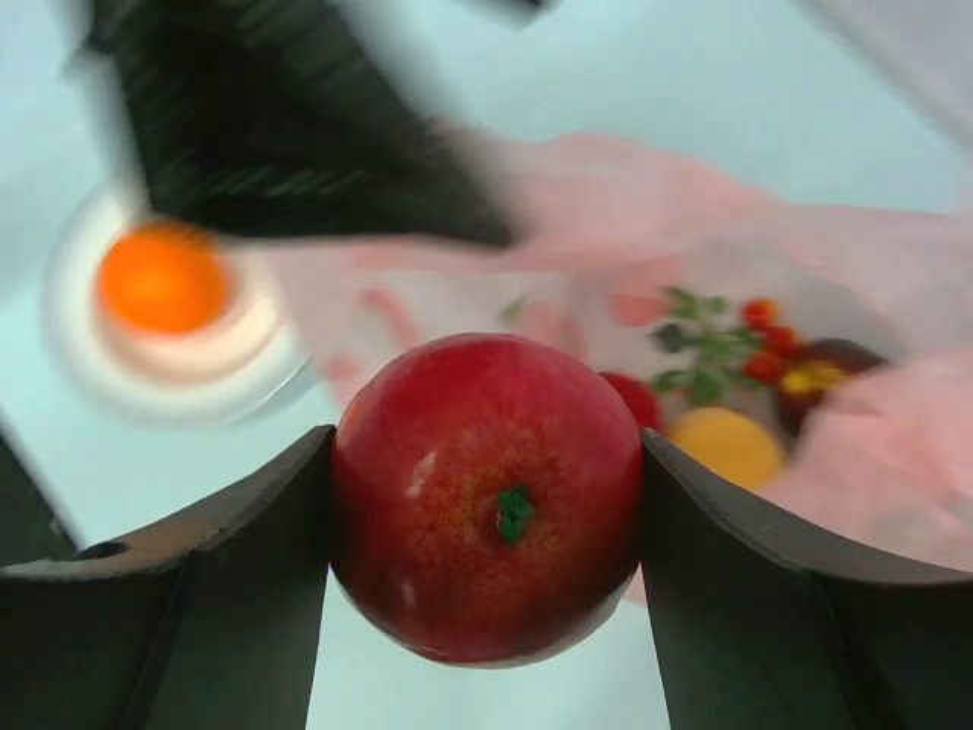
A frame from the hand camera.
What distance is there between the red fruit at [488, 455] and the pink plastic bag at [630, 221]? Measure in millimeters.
390
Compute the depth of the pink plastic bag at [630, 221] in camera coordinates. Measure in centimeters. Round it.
46
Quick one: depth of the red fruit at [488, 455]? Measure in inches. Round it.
4
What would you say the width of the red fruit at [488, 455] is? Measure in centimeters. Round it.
6
